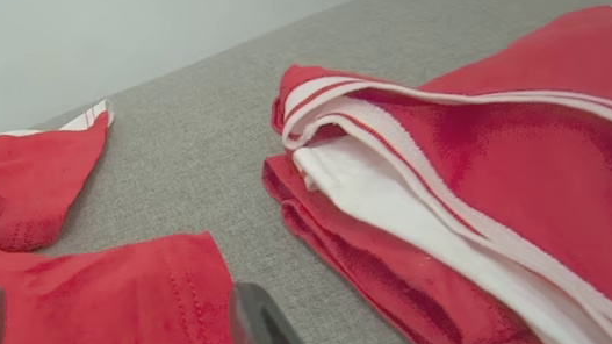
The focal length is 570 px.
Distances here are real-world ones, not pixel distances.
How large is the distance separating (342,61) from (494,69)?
137mm

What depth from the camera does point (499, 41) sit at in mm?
347

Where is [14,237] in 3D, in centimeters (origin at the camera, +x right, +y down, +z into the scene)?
(-12.3, 2.5, 22.6)

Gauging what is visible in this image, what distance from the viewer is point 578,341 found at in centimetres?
14.6

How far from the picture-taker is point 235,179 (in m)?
0.255

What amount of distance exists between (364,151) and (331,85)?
0.088 ft

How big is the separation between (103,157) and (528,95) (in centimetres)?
19.3

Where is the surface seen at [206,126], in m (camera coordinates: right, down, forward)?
(-0.051, -0.025, 0.307)

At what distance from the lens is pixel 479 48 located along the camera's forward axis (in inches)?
13.57

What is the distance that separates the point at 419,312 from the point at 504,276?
0.023 metres

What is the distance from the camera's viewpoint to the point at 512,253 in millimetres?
168

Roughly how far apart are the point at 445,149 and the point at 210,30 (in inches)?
16.63

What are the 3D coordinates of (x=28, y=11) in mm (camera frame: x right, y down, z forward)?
(-247, -151, 507)

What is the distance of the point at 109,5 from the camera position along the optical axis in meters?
0.537

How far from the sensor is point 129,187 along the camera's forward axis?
0.263 m

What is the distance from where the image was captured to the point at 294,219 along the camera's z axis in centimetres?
21.8

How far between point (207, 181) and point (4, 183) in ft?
0.335

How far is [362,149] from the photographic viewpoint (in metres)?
0.204
